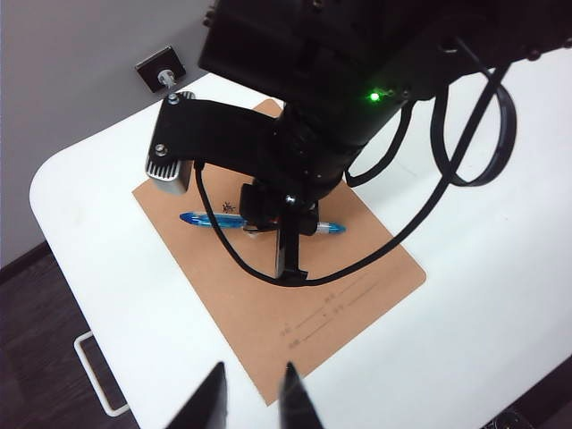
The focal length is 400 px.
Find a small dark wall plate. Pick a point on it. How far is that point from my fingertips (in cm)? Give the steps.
Where the fingertips would meet: pixel (253, 378), depth ~ 9.5 cm
Small dark wall plate: pixel (162, 67), depth ~ 87.9 cm
Forward = object depth - fingertip depth = 87.9 - 9.5 = 78.4 cm
Right of the fingertips ~ -27.4 cm
Down from the fingertips ~ -35.7 cm
Distance = sqrt(forward**2 + right**2 + down**2) = sqrt(78.4**2 + (-27.4)**2 + (-35.7)**2) = 90.4 cm
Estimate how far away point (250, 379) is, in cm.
35.5
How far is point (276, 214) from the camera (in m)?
0.275
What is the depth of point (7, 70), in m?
0.702
